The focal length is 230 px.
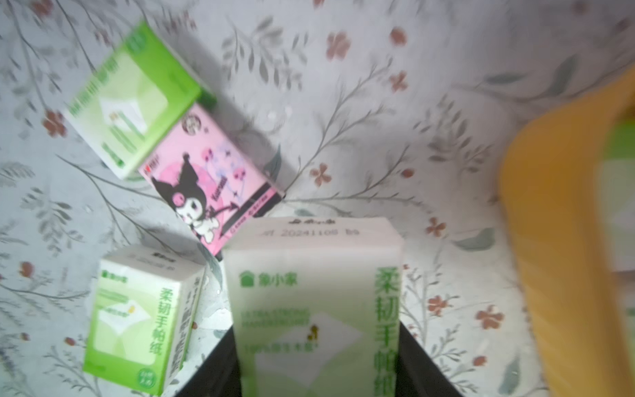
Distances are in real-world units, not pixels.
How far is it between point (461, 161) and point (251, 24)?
165 mm

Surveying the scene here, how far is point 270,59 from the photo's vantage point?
154 millimetres

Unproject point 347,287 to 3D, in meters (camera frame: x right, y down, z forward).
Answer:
(0.008, 0.023, 0.064)

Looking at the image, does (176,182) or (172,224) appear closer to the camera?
(176,182)

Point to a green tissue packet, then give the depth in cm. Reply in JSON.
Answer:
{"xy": [312, 295], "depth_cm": 6.4}

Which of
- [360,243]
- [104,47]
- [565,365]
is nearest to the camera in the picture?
[360,243]

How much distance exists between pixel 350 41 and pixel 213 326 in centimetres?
21.0

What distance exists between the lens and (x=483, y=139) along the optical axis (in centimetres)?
14.9

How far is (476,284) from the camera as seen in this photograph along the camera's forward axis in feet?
0.512

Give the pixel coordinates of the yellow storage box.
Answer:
(560, 242)

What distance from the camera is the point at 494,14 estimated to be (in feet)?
0.473

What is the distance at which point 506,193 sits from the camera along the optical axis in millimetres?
142

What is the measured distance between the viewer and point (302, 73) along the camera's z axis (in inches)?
6.04

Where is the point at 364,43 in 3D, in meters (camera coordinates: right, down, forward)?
(0.031, -0.095, 0.150)

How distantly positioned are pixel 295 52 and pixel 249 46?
32 millimetres

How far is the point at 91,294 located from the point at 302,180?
17.8cm

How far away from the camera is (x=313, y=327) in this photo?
0.218ft

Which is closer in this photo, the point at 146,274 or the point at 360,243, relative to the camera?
the point at 360,243

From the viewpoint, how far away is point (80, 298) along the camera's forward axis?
174 millimetres
